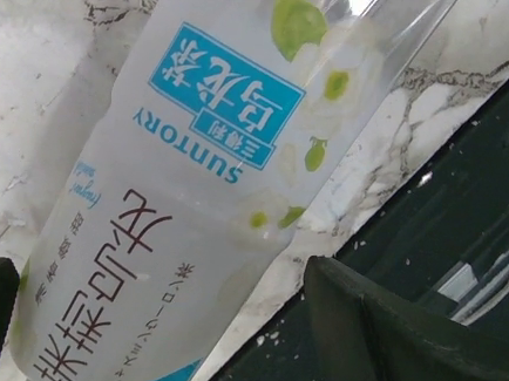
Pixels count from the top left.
**Align with the bottle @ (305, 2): left or right?**
right

**How far ahead along the tool axis is the bottle from the TCP?**
1.7 centimeters

